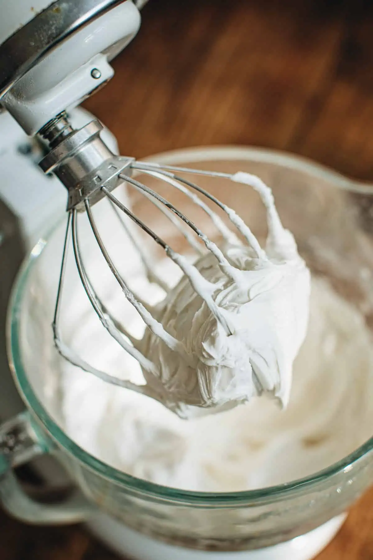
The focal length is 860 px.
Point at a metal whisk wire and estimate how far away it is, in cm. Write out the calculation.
Position in the image: (172, 254)
Edge pixels: (84, 369), (210, 171)
Size in pixels = √((210 − 84)² + (369 − 171)²) = 235 px
Real size ≈ 10.8 cm
Distance = focal length × real size ÷ size in pixels = 860 × 10.8 ÷ 235 = 39.5 cm
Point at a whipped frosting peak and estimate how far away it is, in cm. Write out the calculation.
Position in the image: (232, 323)
Edge pixels: (180, 415), (286, 231)
Size in pixels = √((286 − 180)² + (415 − 231)²) = 212 px
Real size ≈ 9.9 cm
Distance = focal length × real size ÷ size in pixels = 860 × 9.9 ÷ 212 = 40.2 cm
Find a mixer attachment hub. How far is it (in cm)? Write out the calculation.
Position in the image: (81, 161)
Edge pixels: (49, 123), (108, 191)
Size in pixels = √((108 − 49)² + (191 − 123)²) = 90 px
Real size ≈ 3.8 cm
Distance = focal length × real size ÷ size in pixels = 860 × 3.8 ÷ 90 = 36.3 cm
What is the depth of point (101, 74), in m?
0.353
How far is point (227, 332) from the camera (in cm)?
38.1
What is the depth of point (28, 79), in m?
0.333
